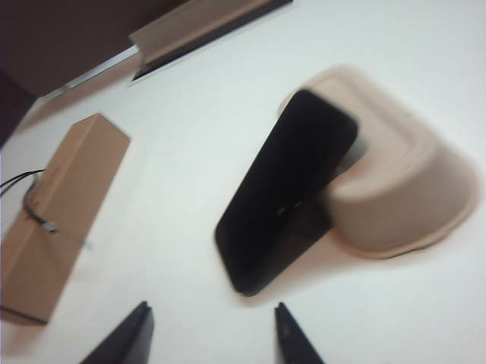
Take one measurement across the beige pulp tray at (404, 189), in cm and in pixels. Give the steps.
Actual size ~ 13.2 cm
Opposite edges: (372, 83), (417, 249)
Size in pixels = sqrt((417 - 372)**2 + (249 - 83)**2) = 172 px
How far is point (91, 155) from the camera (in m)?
0.499
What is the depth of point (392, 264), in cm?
23.6
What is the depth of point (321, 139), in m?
0.247
